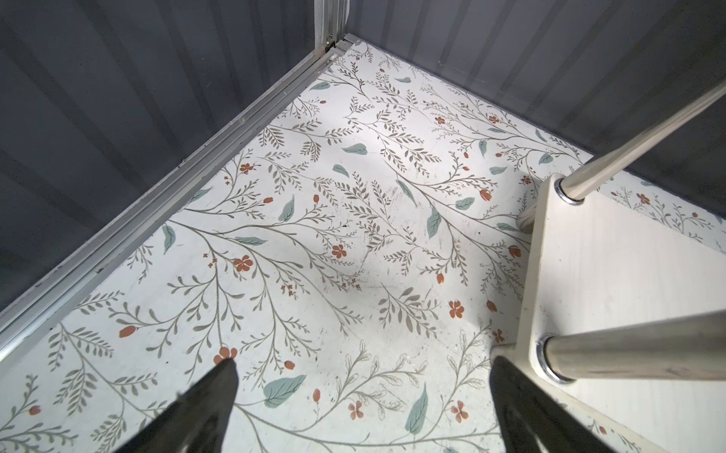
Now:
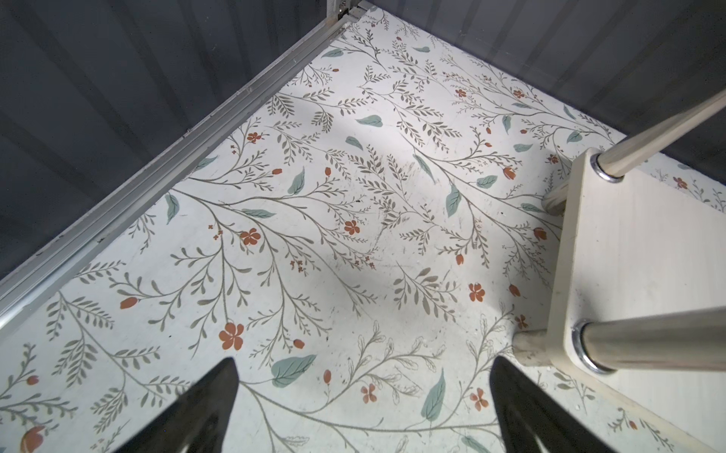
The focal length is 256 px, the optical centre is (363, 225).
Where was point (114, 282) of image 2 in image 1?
[113, 311]
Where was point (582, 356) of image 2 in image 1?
[545, 367]
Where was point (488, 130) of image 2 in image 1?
[465, 155]
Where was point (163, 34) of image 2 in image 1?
[161, 77]
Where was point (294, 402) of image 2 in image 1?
[285, 421]
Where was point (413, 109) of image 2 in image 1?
[395, 137]
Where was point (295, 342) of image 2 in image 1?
[286, 363]
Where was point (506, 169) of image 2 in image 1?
[483, 191]
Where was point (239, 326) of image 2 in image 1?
[233, 350]
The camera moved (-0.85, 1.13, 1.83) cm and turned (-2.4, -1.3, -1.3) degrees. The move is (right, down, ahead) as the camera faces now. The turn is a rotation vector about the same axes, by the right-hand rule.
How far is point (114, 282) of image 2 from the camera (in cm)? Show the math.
Match in image 1: (113, 311)
Lens distortion: small
Corrected for the turn = (113, 311) rotated by (2.4, 1.3, 1.3) degrees = (125, 292)
Shift in x = 125 - 114 = 11 px
Pixels from centre = 125 - 363 = -238 px
Depth = (focal length × move right - pixels from centre × move ahead) / shift = (256 × (-0.85) - (-238) × 1.83) / 11 = (-217.6 - (-435.54)) / 11 = 217.94 / 11 = 19.8 cm
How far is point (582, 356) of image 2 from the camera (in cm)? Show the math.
Match in image 1: (545, 367)
Lens distortion: small, but non-square pixels can throw off triangulation
Depth ≈ 15.7 cm
